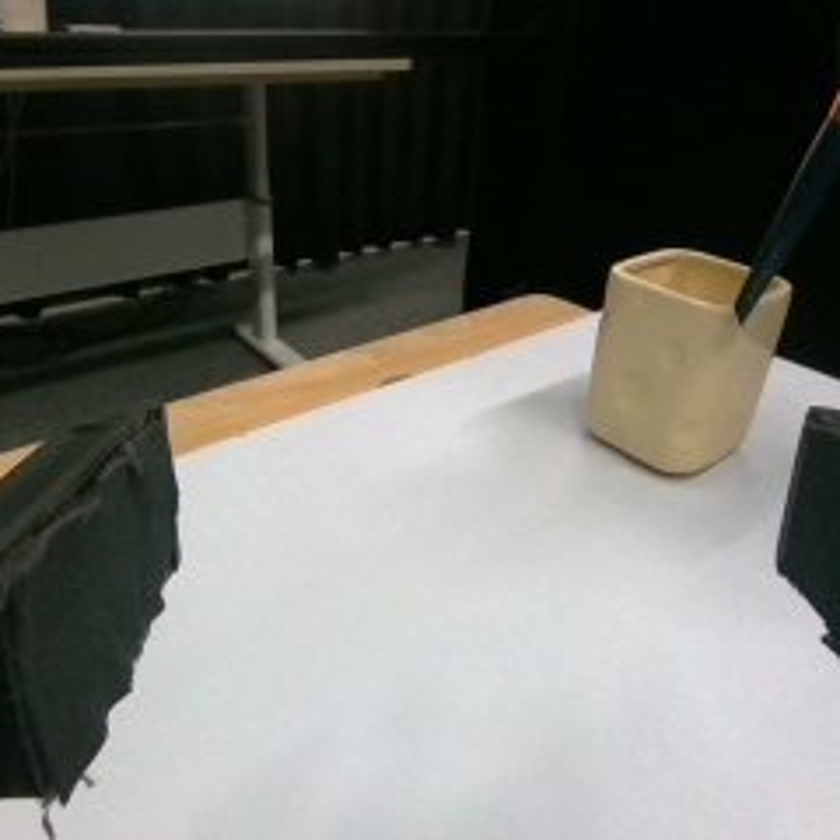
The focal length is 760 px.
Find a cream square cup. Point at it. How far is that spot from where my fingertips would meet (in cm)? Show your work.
Where the fingertips would meet: at (474, 471), depth ≈ 11.4 cm
Cream square cup: at (680, 369), depth ≈ 41.7 cm
Forward = object depth − fingertip depth = 41.7 − 11.4 = 30.3 cm
Right of the fingertips ≈ 13.9 cm
Down from the fingertips ≈ -3.6 cm
Total distance = √(forward² + right² + down²) = √(30.3² + 13.9² + (-3.6)²) = 33.5 cm
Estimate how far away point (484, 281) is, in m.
1.70
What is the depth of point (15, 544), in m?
0.06
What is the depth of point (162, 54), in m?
1.05
